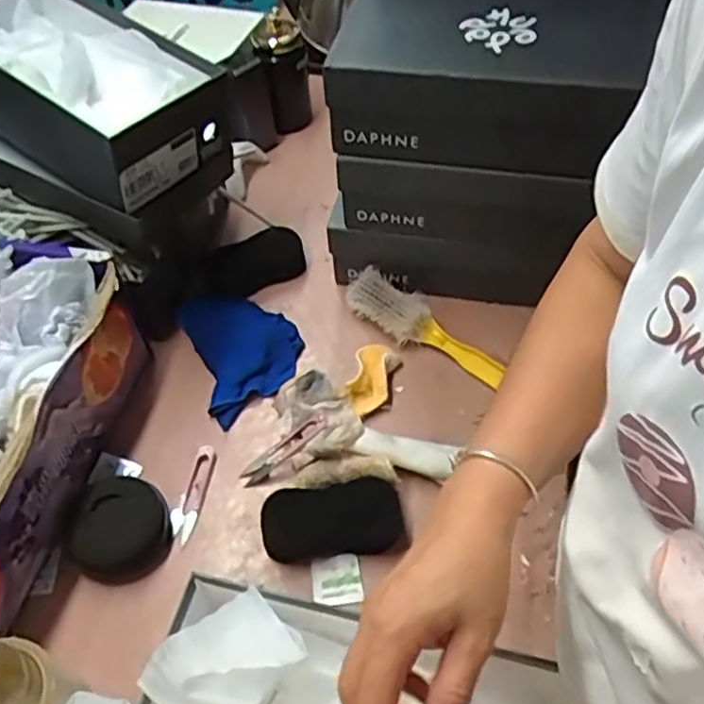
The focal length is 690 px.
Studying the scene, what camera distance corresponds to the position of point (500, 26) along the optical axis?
641 millimetres

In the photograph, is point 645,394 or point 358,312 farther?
point 358,312

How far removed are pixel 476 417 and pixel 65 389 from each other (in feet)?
1.300

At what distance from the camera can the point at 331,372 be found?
2.527ft

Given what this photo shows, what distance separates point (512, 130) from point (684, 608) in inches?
19.03

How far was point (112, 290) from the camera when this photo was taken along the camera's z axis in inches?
26.17

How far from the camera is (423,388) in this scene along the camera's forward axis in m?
0.736

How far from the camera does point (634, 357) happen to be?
0.307 metres

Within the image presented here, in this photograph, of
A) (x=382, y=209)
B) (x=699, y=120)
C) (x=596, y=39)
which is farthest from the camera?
(x=382, y=209)

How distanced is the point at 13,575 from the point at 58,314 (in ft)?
0.765

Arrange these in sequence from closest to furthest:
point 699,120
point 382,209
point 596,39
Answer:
point 699,120
point 596,39
point 382,209

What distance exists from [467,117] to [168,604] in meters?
0.529

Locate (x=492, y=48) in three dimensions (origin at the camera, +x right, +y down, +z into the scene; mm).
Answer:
(125, -271, 617)

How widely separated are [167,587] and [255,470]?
0.438 ft

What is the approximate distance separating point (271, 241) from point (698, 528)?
659 millimetres

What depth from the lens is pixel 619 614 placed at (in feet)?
1.163

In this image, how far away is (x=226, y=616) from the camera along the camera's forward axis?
0.495m

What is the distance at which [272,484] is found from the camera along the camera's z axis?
0.676 m

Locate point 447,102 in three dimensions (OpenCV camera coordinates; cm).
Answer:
(8.7, -22.6, 62.4)

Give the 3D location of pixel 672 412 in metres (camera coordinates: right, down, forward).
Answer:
(0.131, 0.025, 0.282)

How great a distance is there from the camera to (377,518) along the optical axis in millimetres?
640

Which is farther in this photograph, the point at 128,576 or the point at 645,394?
the point at 128,576
